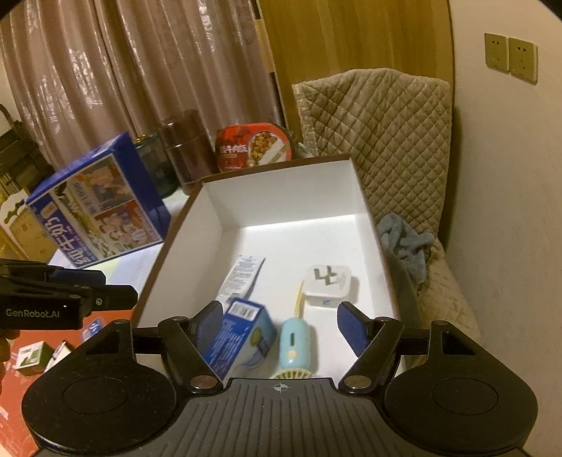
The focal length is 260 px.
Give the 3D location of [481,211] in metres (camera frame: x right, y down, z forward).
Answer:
(0.569, -0.091, 0.582)

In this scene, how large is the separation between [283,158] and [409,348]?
50.5cm

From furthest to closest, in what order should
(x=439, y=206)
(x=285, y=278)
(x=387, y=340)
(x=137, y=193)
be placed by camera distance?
(x=439, y=206)
(x=137, y=193)
(x=285, y=278)
(x=387, y=340)

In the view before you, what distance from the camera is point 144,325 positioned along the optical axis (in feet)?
0.784

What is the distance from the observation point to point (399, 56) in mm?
490

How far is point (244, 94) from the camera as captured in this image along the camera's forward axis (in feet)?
4.222

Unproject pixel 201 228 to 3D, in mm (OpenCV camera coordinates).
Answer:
(-122, -23, 396)

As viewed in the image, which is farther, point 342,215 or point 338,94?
point 338,94

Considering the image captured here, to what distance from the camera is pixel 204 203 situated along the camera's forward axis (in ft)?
1.362

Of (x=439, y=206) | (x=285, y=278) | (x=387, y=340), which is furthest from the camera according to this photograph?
(x=439, y=206)

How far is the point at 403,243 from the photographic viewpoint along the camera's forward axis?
25.15 inches

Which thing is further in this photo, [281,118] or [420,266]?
[281,118]

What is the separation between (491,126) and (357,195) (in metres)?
0.477

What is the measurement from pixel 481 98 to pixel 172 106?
1499 millimetres

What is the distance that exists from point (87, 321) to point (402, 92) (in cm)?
85.0

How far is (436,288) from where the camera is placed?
24.87 inches

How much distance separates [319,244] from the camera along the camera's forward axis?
0.409 metres

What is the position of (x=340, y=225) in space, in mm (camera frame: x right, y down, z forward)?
(101, -29, 429)

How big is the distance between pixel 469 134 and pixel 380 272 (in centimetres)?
62.2

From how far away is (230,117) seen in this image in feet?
4.363

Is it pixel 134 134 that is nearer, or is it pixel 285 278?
pixel 285 278

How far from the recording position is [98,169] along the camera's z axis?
368mm

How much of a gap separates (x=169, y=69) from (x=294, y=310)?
1.506 meters
